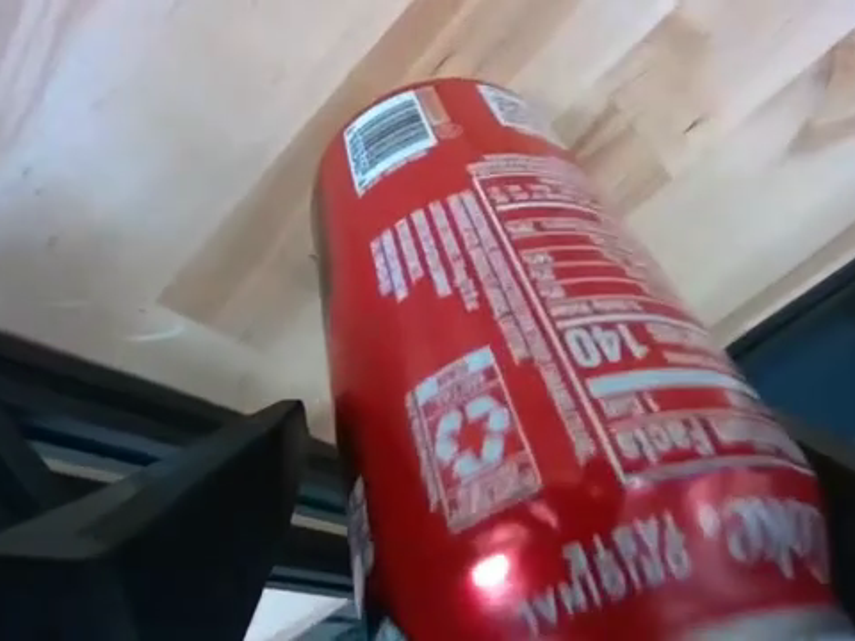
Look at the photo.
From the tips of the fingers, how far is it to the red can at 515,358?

1.4 in.

